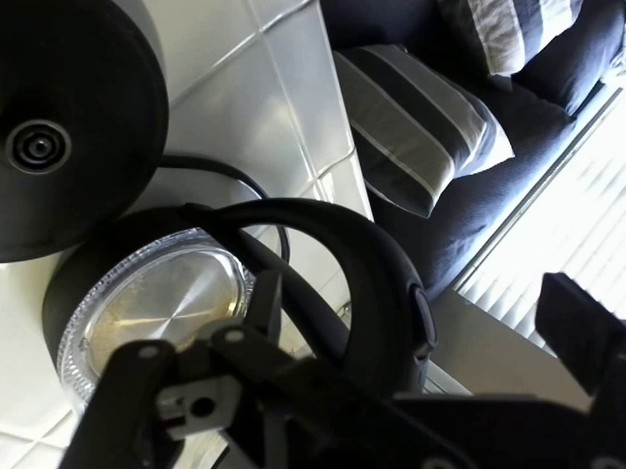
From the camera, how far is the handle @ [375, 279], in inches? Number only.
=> 9.7
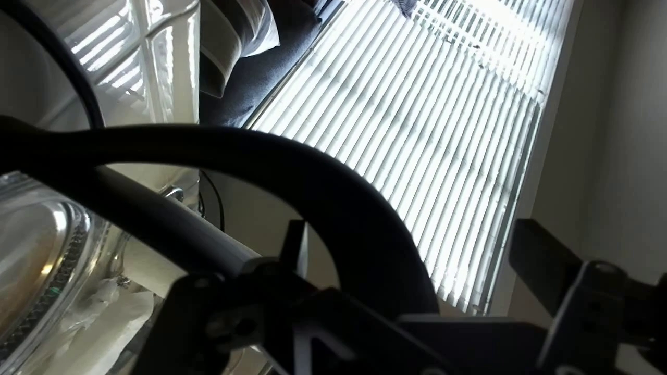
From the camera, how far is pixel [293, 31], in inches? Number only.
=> 45.5
